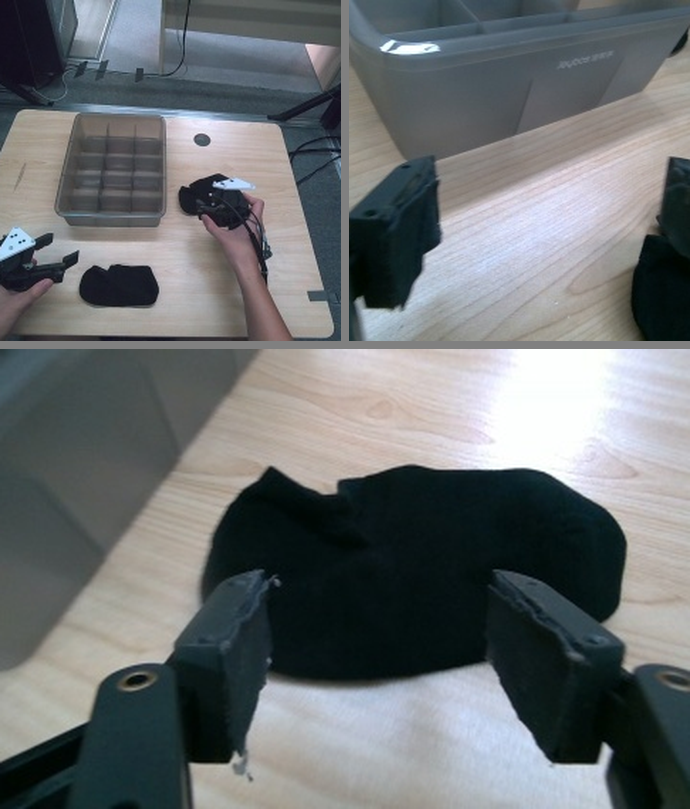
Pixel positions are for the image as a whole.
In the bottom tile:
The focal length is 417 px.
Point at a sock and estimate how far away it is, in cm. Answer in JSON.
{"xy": [419, 558], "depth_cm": 16.0}
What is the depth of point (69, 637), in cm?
15.4
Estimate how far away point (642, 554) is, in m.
0.170
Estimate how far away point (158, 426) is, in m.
0.170
